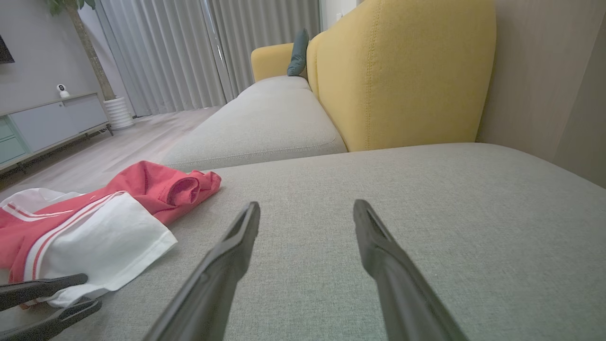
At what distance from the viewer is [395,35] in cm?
46.6

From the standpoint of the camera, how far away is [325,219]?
0.265 m

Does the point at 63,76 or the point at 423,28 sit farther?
the point at 63,76

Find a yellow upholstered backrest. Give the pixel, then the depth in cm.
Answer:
(402, 71), 49.3 cm

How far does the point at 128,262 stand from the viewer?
23.7cm

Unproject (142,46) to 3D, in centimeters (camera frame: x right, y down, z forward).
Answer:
(-227.2, -203.5, 321.2)

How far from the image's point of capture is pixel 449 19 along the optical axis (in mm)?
449

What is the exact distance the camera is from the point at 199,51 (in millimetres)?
3287

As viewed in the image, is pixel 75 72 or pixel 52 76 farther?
pixel 75 72

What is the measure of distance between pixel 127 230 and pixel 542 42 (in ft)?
2.366

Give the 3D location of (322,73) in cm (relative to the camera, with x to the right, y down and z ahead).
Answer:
(9.8, -58.5, 117.2)

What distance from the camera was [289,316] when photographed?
7.06 inches

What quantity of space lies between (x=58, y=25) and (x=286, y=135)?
141.51 inches

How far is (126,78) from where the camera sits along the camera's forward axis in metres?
3.407

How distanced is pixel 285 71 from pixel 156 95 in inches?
89.60

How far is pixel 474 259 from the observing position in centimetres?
20.3

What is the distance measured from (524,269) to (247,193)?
31.2 cm

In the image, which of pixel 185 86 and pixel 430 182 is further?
pixel 185 86
